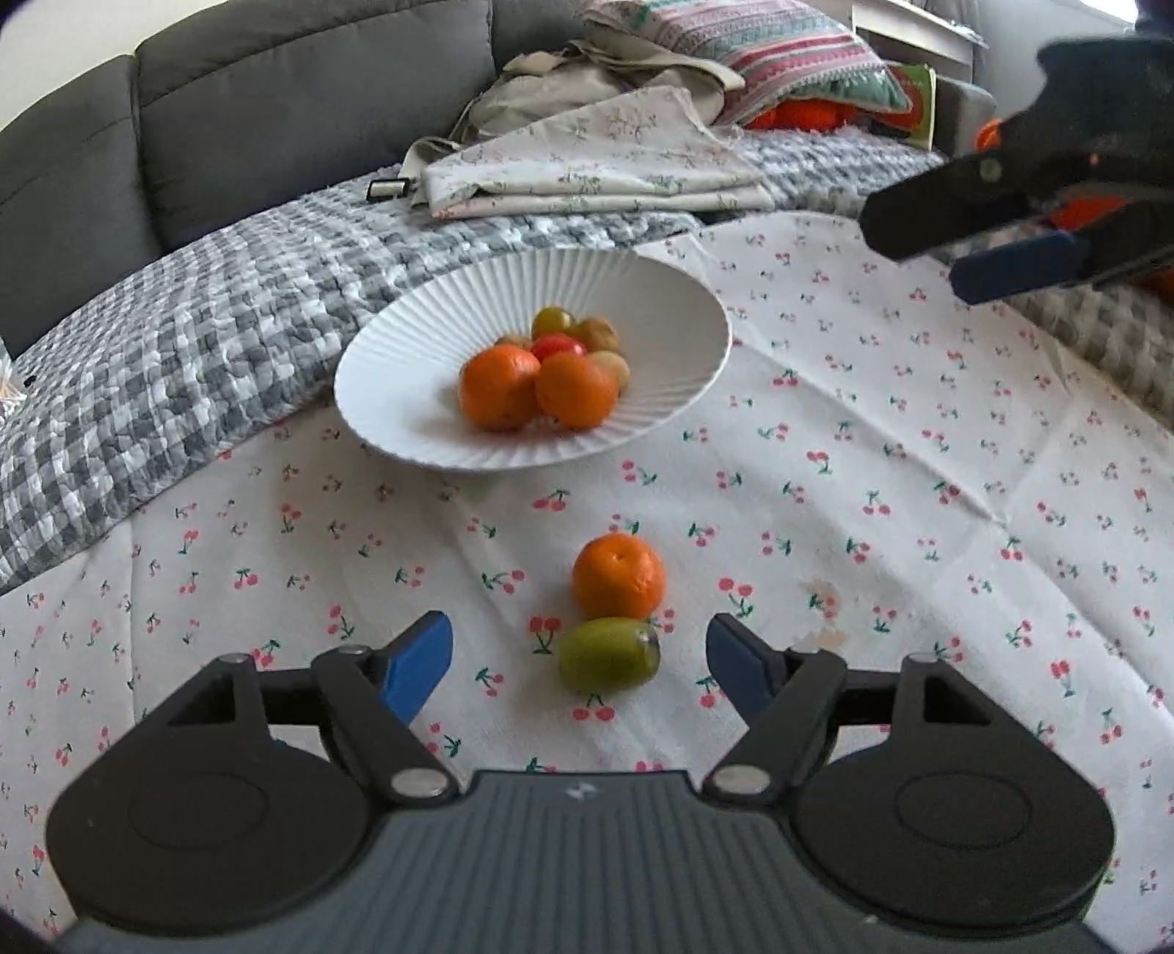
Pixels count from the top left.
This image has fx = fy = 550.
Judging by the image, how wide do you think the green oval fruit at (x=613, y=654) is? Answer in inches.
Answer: 1.4 in.
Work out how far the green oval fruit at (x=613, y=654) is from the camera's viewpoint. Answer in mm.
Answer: 177 mm.
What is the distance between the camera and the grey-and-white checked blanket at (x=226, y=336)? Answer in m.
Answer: 0.305 m.
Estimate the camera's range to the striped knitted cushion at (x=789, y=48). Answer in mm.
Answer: 479 mm.
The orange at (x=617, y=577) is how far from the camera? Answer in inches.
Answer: 7.6 in.
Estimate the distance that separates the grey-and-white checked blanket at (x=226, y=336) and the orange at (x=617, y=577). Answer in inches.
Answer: 12.2 in.
